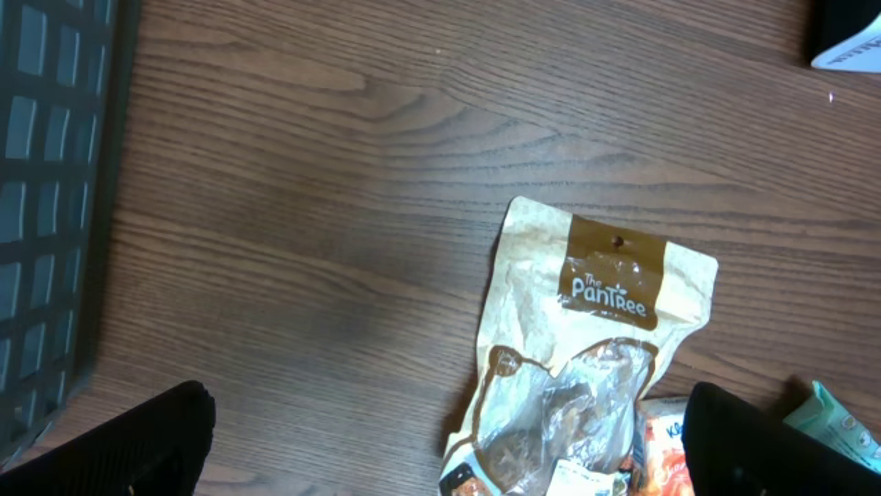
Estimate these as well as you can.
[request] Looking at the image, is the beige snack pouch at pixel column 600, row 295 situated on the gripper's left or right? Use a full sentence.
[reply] With respect to the fingers, the beige snack pouch at pixel column 600, row 295 is located on the right.
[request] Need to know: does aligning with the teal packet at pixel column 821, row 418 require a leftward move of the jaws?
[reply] No.
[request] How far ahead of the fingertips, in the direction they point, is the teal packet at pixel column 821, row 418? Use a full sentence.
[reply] Counting only the direction the gripper points, the teal packet at pixel column 821, row 418 is ahead of the jaw tips by 15.8 cm.
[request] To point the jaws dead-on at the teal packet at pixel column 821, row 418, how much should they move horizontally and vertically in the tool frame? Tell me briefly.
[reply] You'd move 26.8 cm right and 17.2 cm down.
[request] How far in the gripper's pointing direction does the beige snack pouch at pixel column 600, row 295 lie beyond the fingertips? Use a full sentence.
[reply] Measured along the approach axis, the fingertips are short of the beige snack pouch at pixel column 600, row 295 by 17.6 cm.
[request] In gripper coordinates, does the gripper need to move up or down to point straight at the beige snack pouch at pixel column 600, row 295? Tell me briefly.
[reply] It's down in the gripper's frame.
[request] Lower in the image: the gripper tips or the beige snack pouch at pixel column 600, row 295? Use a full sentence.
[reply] In the image, the gripper tips appear lower than the beige snack pouch at pixel column 600, row 295.
